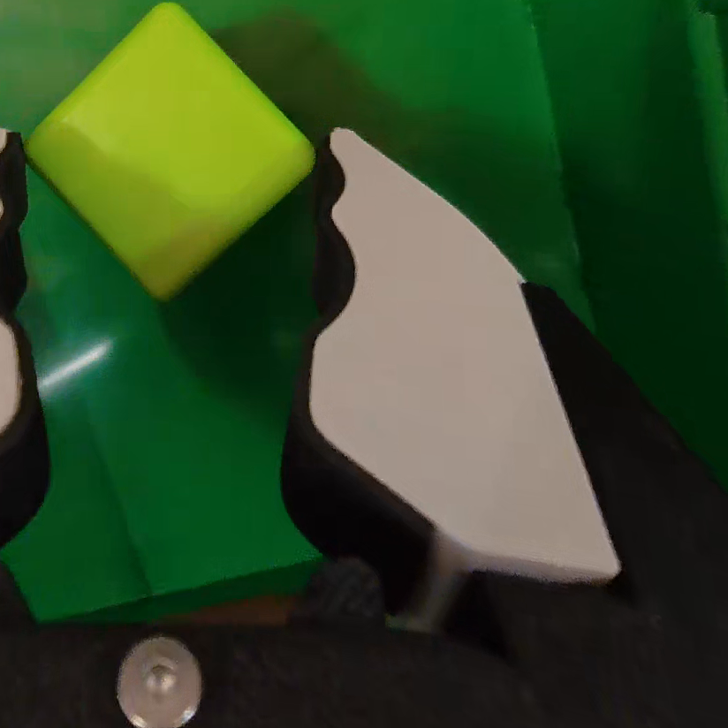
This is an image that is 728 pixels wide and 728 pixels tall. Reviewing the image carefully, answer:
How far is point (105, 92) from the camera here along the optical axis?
0.117m

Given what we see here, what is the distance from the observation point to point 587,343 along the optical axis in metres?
0.095

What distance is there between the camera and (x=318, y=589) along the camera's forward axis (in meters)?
0.066

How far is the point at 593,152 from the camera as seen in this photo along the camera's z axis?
0.577ft

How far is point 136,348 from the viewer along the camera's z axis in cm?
18.4

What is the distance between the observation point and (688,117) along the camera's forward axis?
0.473 ft

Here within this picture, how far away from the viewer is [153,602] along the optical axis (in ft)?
0.708
